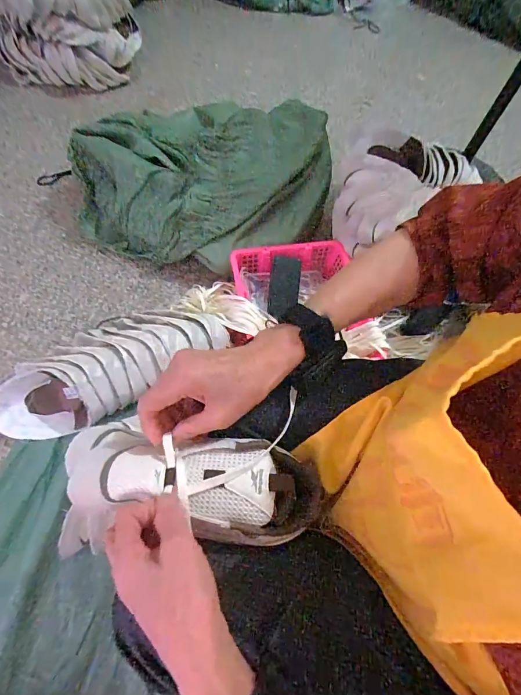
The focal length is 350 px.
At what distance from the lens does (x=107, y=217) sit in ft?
3.311

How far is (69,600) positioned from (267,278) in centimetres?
80.2

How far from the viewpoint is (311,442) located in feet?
1.214

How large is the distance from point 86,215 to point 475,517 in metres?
1.153

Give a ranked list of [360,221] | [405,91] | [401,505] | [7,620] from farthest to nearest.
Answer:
1. [405,91]
2. [360,221]
3. [7,620]
4. [401,505]

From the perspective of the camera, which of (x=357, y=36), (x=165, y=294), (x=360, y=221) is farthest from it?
(x=357, y=36)

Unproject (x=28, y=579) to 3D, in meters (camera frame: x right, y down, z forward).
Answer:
(-0.423, 0.422, 0.642)

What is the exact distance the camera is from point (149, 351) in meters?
0.736

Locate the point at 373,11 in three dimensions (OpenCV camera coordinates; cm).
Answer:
(37.5, -110.9, 116.3)

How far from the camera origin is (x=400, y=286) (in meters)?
0.351

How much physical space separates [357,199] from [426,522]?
2.563 ft

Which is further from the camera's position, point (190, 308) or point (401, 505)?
point (190, 308)

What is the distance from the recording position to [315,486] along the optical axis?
361 mm

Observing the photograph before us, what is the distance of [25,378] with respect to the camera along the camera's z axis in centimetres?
73.4

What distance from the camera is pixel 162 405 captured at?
31.3 cm

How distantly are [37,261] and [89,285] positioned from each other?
0.170 metres

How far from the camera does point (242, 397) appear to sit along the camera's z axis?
0.320 m

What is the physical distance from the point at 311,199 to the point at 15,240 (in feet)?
2.781

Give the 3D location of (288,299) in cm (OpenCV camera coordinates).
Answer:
(7.7, -13.2, 96.8)

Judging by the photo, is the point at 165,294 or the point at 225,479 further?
the point at 165,294

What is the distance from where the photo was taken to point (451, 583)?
21.9 cm

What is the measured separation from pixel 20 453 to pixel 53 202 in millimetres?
765

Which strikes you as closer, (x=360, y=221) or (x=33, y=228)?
(x=360, y=221)
